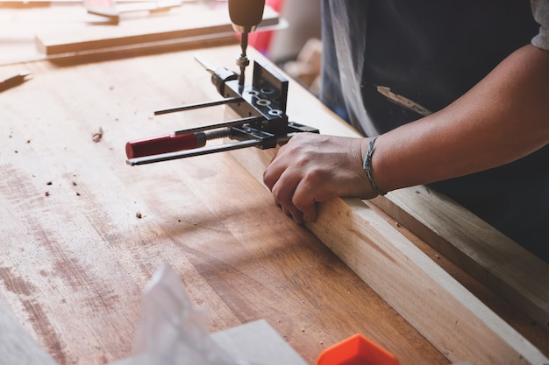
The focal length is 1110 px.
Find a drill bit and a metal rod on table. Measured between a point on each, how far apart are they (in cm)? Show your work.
Drill bit: at (243, 58), depth ~ 126.4 cm
Metal rod on table: at (193, 153), depth ~ 118.6 cm
Offset across the image ~ 12.2 cm
Depth offset = 126.4 - 118.6 = 7.8 cm
Straight-line distance = sqrt(offset across the image**2 + depth offset**2) = sqrt(12.2**2 + 7.8**2) = 14.5 cm
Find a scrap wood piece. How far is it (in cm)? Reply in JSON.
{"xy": [146, 31], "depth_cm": 156.7}
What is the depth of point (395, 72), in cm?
130.5
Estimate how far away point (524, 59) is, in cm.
104.5
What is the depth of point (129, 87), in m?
1.442
